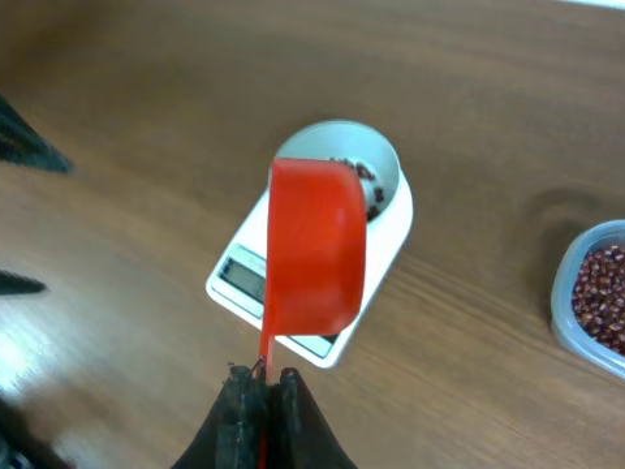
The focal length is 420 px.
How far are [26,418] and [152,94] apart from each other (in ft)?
1.45

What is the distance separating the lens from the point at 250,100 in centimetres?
55.5

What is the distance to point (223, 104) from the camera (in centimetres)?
56.0

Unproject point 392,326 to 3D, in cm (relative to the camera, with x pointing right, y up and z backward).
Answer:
(7.6, -8.8, -41.5)

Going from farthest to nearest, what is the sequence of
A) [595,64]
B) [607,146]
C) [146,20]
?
[146,20], [595,64], [607,146]

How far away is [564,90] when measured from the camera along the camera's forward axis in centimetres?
49.4

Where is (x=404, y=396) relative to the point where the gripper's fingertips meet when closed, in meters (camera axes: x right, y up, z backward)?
(0.091, -0.111, -0.295)

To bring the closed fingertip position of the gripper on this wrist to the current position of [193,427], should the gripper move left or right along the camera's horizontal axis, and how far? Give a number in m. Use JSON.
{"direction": "left", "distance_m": 0.107}

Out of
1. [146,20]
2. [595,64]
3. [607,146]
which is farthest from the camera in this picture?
[146,20]

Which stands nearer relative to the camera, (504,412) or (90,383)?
(504,412)

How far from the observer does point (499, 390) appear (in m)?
0.38

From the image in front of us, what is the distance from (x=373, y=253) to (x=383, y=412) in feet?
0.47

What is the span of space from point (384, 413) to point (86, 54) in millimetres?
677

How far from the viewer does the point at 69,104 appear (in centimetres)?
60.7

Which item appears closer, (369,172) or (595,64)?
(369,172)

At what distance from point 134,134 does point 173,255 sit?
202 mm

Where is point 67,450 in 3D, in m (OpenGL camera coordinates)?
(-0.252, -0.222, -0.409)

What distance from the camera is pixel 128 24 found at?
66.1cm

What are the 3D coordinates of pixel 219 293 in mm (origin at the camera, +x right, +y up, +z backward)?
(-98, -62, -436)

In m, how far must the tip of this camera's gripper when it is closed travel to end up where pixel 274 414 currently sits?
0.01

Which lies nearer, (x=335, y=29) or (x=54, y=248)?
(x=54, y=248)

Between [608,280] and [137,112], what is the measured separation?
1.877 ft

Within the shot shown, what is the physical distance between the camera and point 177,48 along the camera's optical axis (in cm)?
61.8

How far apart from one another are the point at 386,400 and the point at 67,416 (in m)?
0.33

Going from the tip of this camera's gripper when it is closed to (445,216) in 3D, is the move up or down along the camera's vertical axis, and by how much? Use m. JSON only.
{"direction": "up", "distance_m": 0.053}

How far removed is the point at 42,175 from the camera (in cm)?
55.9

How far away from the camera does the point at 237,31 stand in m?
0.61
